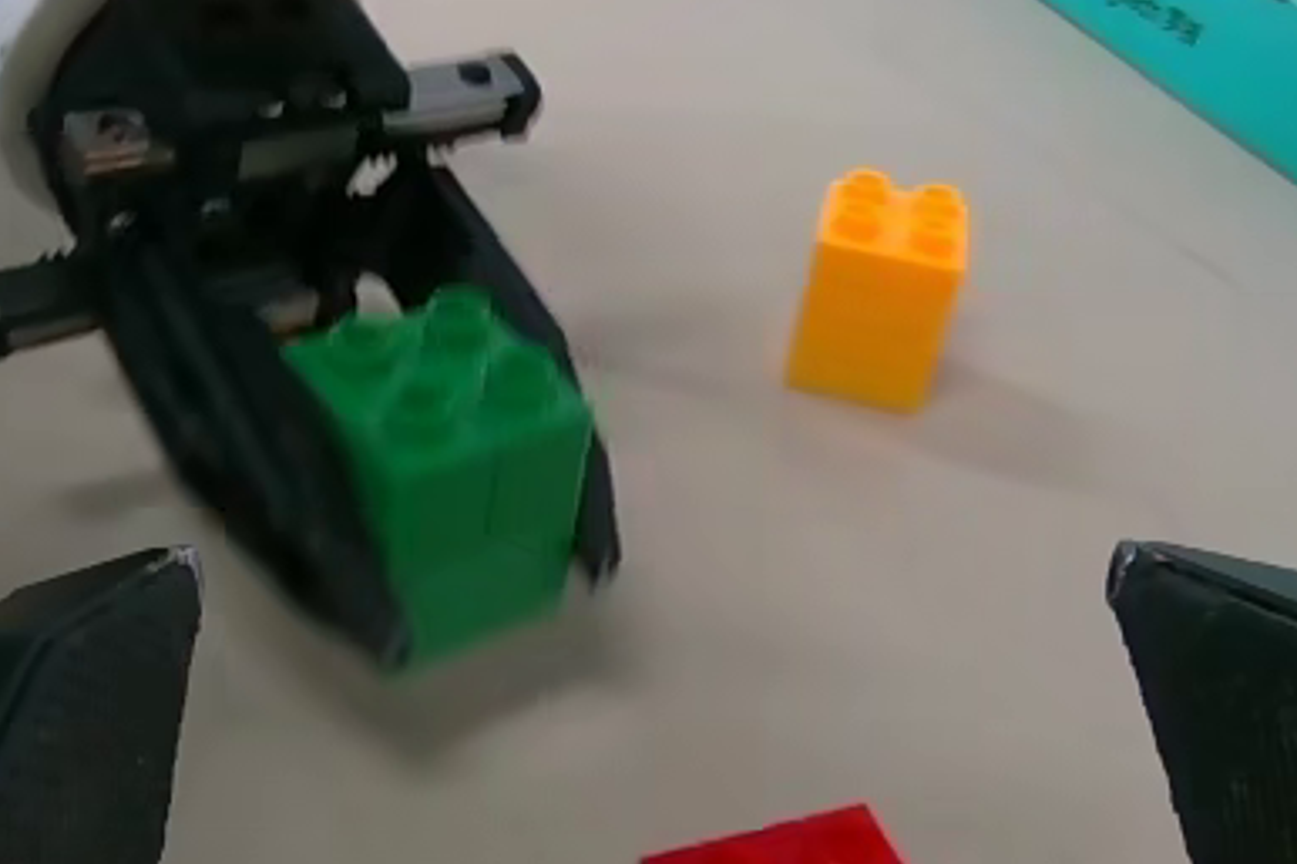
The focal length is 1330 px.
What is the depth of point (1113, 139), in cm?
41.1
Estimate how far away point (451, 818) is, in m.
0.186
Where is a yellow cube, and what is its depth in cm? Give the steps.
Position in the image: (895, 250)
Edges: (858, 402), (906, 189)
Span in the image = √((906 − 858)² + (402 − 189)²) = 218 px
Physical span ≈ 4.6 cm
Distance = focal length × physical span ÷ span in the image = 1330 × 4.6 ÷ 218 = 28.1 cm
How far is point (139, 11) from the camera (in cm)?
18.8
